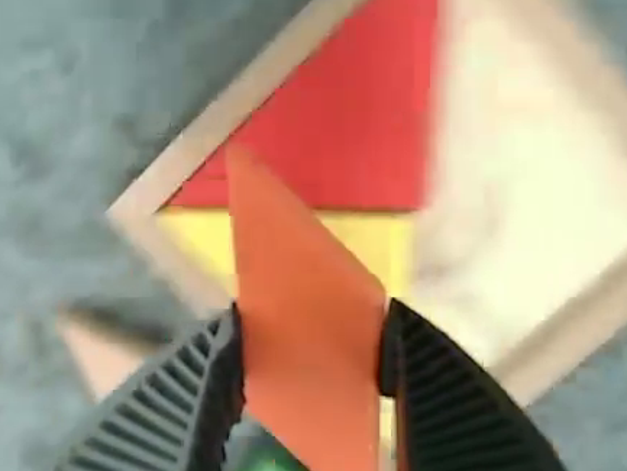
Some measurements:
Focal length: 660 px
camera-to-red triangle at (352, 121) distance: 16.5 cm
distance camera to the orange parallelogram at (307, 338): 12.3 cm
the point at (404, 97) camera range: 16.3 cm
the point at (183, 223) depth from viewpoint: 17.0 cm
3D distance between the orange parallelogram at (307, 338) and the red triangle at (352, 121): 6.4 cm
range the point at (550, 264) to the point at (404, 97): 6.3 cm
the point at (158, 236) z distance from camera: 17.2 cm
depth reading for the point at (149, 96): 17.2 cm
